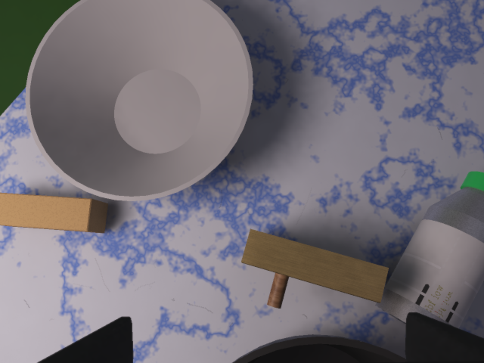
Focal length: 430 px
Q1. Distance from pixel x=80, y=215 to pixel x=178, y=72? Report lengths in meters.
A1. ~0.153 m

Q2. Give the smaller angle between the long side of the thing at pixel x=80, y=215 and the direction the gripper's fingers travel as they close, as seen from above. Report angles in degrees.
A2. ~5 degrees

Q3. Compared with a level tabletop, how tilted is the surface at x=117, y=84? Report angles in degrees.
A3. ~52 degrees

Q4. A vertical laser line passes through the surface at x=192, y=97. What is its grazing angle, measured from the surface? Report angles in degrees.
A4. ~90 degrees

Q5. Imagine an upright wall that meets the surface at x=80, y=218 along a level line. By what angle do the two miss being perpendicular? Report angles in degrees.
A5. ~0 degrees

